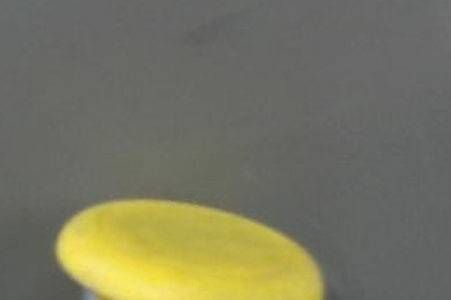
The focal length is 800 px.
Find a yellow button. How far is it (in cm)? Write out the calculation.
Pixel: (178, 262)
Edges: (57, 242), (321, 286)
Size in pixels = sqrt((321 - 57)**2 + (286 - 242)**2) = 268 px
True size ~ 3.7 cm
Depth = focal length * true size / size in pixels = 800 * 3.7 / 268 = 11.0 cm
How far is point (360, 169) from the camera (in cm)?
13.8
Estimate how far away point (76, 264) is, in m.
0.108
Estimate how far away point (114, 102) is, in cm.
13.3
